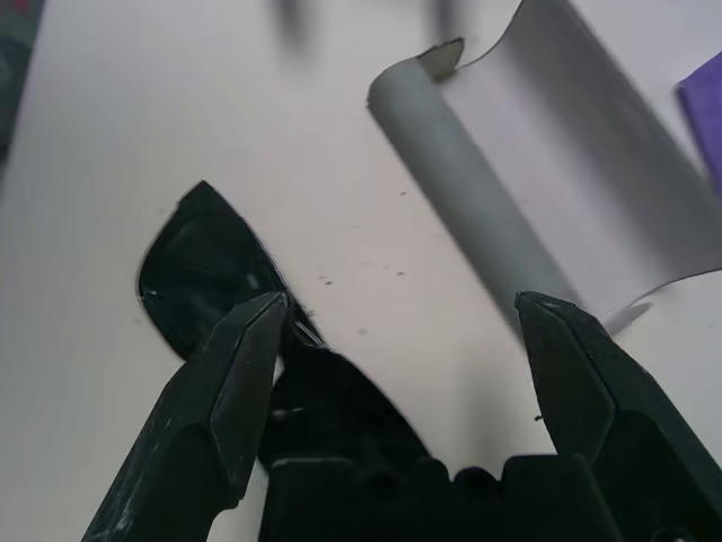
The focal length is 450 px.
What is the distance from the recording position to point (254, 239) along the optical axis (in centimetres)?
19.4

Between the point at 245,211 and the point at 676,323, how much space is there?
0.762 ft

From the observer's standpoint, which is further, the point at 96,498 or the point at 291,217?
the point at 291,217

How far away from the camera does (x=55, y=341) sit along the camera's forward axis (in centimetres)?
16.7

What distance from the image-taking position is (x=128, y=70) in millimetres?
202

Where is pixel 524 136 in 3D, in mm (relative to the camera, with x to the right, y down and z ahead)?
(93, -75, 242)

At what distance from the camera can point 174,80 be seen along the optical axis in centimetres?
20.6

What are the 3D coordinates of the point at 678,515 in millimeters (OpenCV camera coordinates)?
(48, 36, 65)

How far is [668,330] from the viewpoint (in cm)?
23.4

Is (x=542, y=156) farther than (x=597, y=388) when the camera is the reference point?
Yes

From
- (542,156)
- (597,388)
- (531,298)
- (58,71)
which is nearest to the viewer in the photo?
(597,388)

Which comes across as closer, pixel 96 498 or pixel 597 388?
pixel 597 388

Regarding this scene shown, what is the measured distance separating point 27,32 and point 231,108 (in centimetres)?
8.6

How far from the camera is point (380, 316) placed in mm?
200

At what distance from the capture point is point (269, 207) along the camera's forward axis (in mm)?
201

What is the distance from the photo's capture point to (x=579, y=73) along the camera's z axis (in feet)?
0.70

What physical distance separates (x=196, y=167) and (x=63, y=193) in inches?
2.13

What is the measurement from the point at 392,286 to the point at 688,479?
0.15 metres

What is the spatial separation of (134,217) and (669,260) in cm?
25.2

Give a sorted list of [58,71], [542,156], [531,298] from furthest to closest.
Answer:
[542,156], [58,71], [531,298]

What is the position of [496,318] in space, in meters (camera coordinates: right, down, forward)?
(0.068, 0.022, 0.212)

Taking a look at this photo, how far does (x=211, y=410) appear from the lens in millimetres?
77

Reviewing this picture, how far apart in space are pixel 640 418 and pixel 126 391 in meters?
0.17
